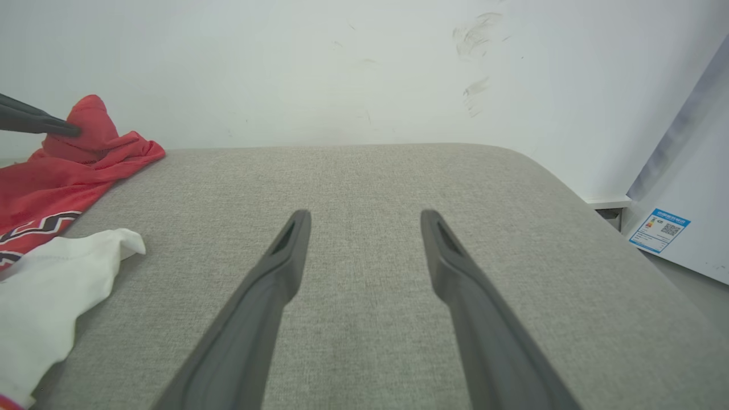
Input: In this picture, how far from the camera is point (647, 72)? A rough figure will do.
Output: 55 centimeters
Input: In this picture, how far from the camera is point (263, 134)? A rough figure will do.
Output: 55 centimeters
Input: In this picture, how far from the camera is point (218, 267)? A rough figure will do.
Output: 19 centimeters
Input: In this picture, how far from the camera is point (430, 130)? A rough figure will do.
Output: 58 centimeters
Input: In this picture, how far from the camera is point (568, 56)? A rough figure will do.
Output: 52 centimeters
